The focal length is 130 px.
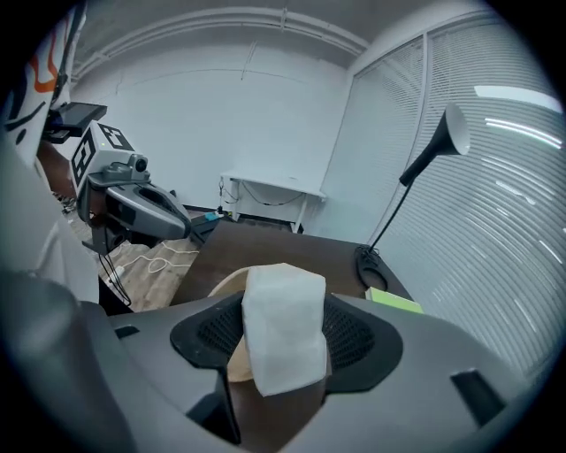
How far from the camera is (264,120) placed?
138.5 centimetres

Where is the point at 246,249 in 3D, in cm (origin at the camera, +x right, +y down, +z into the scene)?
(-12.6, 7.6, 43.5)

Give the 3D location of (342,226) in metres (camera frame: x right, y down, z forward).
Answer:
(0.537, -0.010, 1.160)

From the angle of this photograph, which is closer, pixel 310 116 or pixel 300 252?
pixel 300 252

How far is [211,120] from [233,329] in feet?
7.036

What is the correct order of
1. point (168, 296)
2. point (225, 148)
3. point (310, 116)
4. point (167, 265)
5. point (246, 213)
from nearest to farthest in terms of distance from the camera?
point (168, 296)
point (167, 265)
point (310, 116)
point (225, 148)
point (246, 213)

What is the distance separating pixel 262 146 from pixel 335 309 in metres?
1.825

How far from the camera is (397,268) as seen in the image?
56.8 cm

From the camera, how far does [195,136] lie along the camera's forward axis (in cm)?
142.0

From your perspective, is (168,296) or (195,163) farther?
(195,163)

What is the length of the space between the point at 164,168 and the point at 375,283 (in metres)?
2.721

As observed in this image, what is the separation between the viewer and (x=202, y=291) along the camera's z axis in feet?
0.879

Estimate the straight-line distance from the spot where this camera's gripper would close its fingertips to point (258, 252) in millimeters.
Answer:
344

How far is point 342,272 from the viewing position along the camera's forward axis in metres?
0.453

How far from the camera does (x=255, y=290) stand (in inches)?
2.93

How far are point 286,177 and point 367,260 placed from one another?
1456mm

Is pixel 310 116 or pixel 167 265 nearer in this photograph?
pixel 167 265

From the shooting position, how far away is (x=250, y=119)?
1.372m

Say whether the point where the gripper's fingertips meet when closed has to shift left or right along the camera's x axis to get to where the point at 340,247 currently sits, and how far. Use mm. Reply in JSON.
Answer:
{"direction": "right", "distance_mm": 279}

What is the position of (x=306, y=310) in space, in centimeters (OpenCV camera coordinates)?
(1.4, 5.1, 7.4)

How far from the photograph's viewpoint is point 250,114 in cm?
134.7

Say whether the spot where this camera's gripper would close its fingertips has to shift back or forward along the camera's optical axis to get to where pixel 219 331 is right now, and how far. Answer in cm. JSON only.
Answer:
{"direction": "back", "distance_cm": 4.7}

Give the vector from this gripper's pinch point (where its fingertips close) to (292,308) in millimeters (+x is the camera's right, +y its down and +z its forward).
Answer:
(12, -5, -35)

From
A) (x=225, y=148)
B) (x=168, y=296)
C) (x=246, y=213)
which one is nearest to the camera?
(x=168, y=296)

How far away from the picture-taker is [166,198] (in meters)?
0.145

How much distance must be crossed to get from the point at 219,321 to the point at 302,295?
50mm

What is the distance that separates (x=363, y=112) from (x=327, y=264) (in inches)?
58.08
